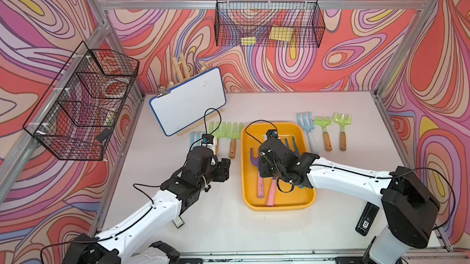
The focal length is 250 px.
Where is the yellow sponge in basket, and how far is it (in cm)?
(284, 33), 91.4 cm
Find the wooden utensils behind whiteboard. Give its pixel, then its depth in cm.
(179, 70), 90.7 cm
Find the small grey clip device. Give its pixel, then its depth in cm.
(178, 221), 82.1 cm
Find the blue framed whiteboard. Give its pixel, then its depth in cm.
(203, 92), 92.3 cm
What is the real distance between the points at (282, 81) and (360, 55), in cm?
36.3
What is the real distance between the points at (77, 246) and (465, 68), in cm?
107.7
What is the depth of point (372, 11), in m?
0.959
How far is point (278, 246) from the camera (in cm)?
80.5
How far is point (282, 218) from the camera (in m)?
0.852
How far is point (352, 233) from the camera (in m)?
0.831
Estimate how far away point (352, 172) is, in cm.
53.8
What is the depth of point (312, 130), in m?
1.073
